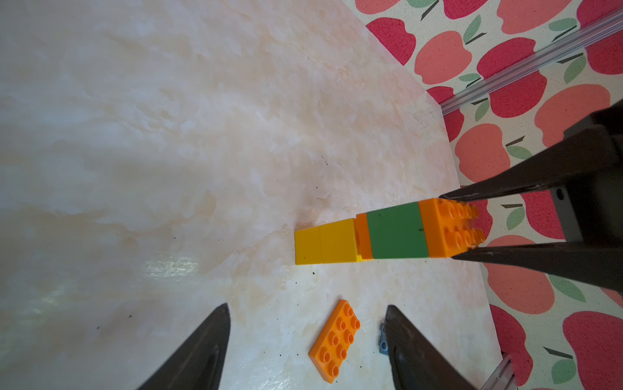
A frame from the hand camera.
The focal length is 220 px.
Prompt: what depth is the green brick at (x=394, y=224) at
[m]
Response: 0.145

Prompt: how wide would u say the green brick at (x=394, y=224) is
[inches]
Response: 1.4

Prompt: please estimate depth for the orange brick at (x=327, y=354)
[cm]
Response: 20.4

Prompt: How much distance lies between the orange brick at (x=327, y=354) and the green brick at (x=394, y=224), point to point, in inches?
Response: 5.5

